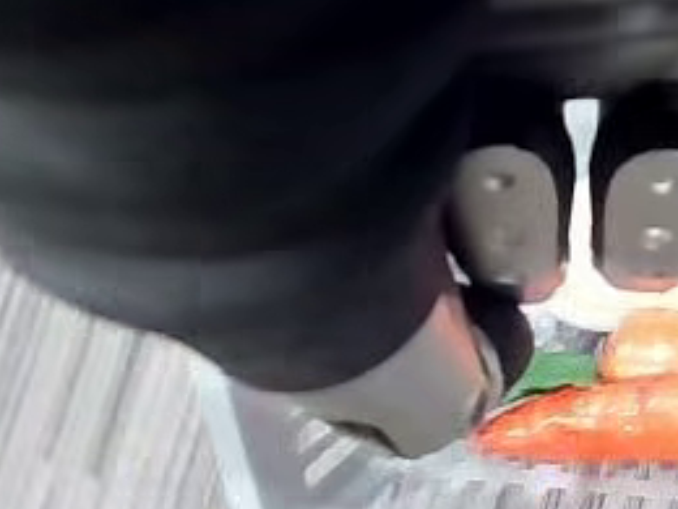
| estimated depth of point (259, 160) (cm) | 6.4 |
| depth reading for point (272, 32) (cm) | 5.8 |
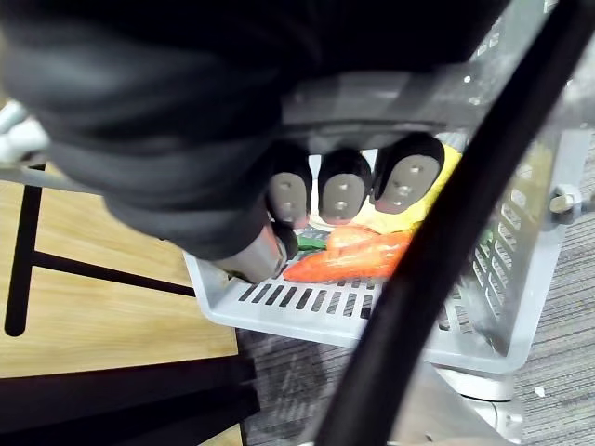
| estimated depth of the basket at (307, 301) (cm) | 31.1 |
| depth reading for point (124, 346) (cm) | 43.6 |
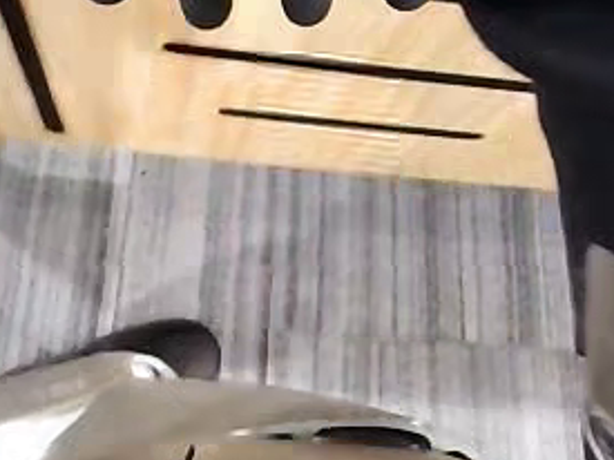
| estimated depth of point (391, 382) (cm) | 67.1 |
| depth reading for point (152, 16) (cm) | 37.1 |
